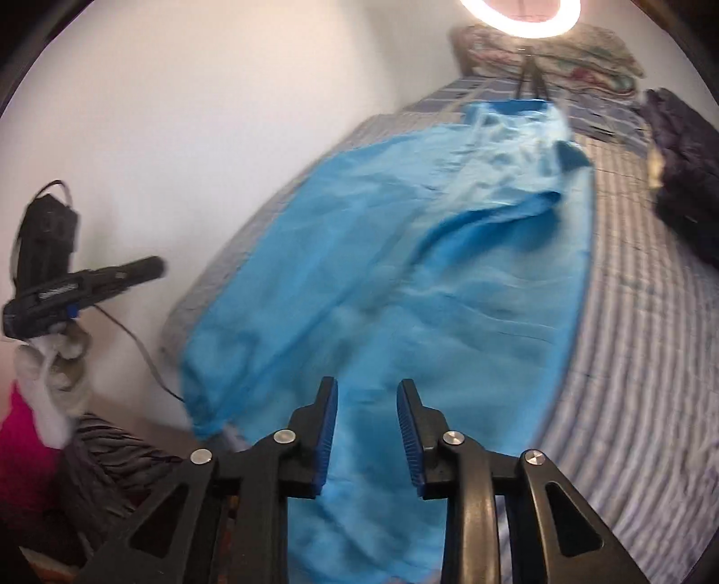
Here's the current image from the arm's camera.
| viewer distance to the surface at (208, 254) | 48.2 cm. |
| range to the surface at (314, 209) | 40.6 cm. |
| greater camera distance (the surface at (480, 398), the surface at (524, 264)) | The surface at (524, 264). |
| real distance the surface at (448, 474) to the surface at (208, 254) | 55.1 cm. |
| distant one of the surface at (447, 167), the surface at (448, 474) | The surface at (447, 167). |
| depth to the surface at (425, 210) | 32.5 cm. |
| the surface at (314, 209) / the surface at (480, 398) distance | 35.1 cm. |
